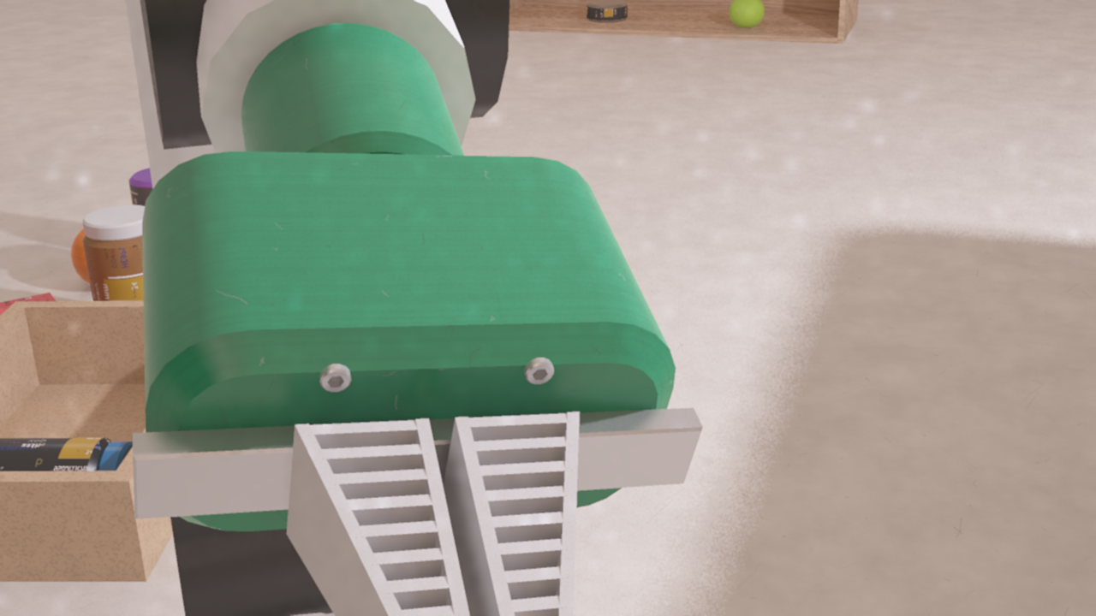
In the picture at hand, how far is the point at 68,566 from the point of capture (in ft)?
2.706

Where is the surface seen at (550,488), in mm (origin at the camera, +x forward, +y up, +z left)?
(202, -29, 0)

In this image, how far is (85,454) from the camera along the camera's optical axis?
856 millimetres

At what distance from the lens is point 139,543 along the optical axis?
0.816 metres

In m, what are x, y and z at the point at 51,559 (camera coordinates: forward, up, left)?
(0.823, -0.163, 0.320)

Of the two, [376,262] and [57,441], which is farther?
[57,441]

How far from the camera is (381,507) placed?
0.193 meters

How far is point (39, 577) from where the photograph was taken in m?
0.829

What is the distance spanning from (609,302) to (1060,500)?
76.9 centimetres

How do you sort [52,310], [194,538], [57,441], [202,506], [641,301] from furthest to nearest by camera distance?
[52,310] → [57,441] → [194,538] → [641,301] → [202,506]

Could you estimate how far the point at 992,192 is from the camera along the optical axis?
1.543 m

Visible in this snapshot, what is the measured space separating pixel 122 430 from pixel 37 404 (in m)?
0.100

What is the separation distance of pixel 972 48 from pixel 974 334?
1339 millimetres

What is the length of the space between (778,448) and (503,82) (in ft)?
4.302

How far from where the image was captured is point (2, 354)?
1030 millimetres

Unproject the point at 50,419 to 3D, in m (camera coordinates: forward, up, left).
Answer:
(1.037, -0.091, 0.404)

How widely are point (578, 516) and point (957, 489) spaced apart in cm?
27.3

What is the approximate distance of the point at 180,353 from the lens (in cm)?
20.0

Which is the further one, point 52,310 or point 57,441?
point 52,310

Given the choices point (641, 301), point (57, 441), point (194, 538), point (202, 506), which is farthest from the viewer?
point (57, 441)

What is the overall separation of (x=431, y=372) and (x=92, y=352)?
950mm

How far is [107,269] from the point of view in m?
1.154

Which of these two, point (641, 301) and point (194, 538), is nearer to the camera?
point (641, 301)
